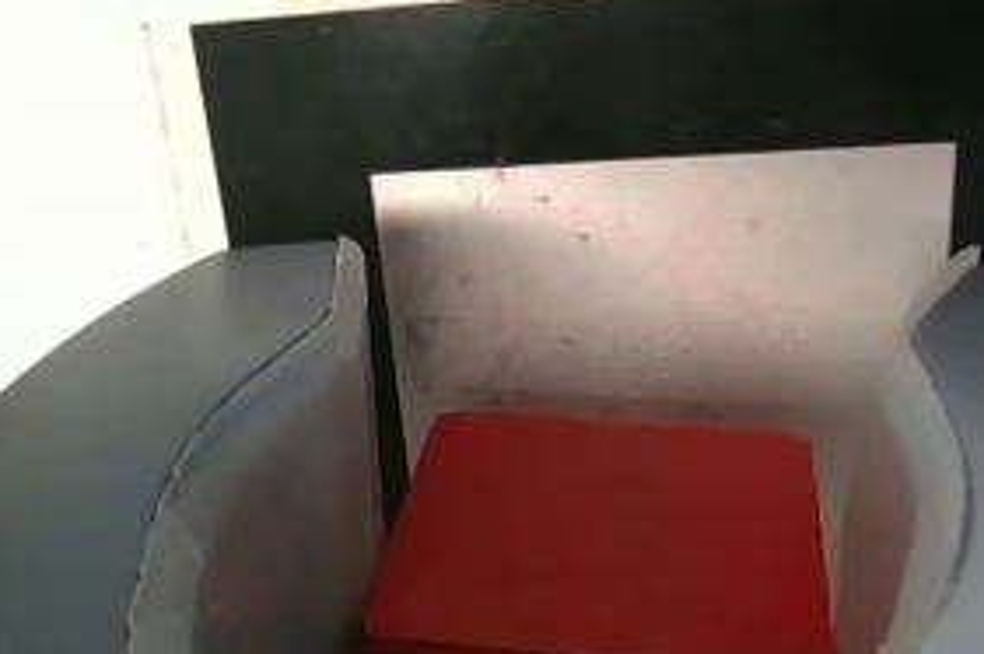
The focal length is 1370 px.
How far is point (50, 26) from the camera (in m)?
0.154
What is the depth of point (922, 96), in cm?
13.7
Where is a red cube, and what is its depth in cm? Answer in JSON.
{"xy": [597, 606], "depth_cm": 11.7}
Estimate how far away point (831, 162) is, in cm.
14.2
